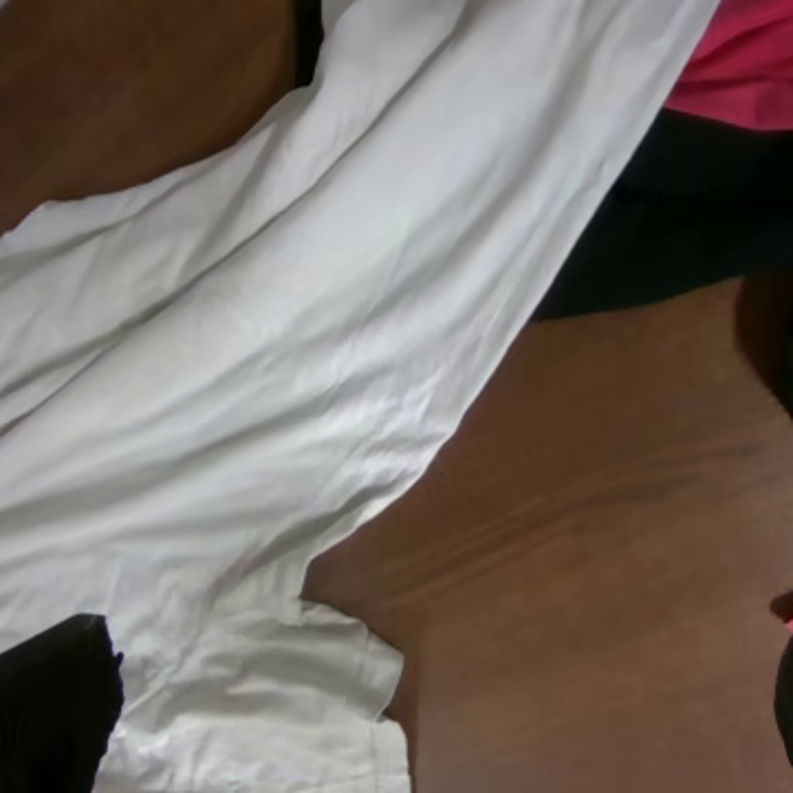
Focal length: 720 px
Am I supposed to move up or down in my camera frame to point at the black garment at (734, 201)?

Should be up.

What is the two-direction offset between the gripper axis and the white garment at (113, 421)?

You'd move 20 cm left and 12 cm down.

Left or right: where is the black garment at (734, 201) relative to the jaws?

Right, no doubt.

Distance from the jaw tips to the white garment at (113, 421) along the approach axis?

Looks like 31 cm.

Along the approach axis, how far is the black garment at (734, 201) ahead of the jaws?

Estimated 26 cm.

